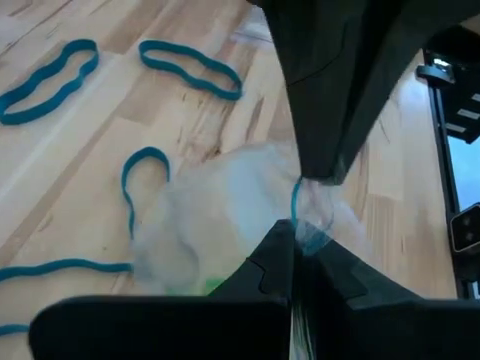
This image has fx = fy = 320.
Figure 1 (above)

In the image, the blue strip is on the left.
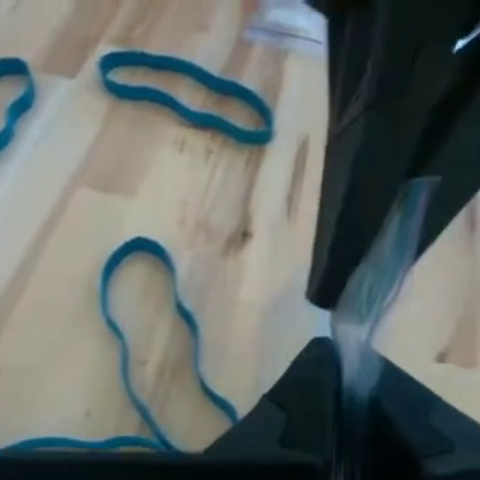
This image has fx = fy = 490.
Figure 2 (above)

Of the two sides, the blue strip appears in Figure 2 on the left.
